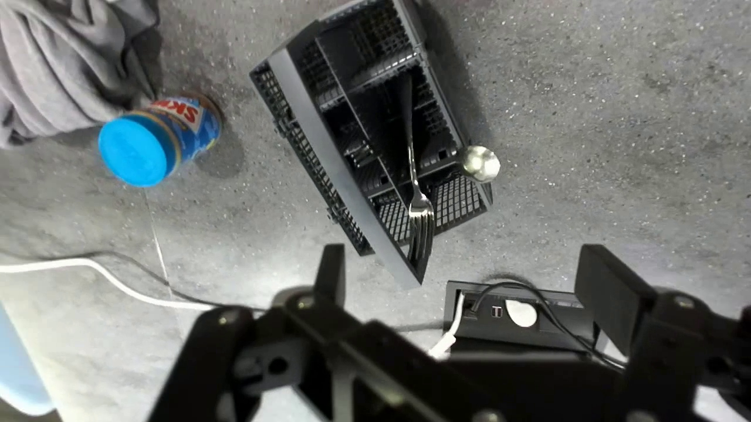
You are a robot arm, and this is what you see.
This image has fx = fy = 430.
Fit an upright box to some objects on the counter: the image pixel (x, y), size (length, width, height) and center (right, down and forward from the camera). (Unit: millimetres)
- blue lid peanut butter jar: [142, 147], [69, 67, 137], [-227, -89, 487] mm

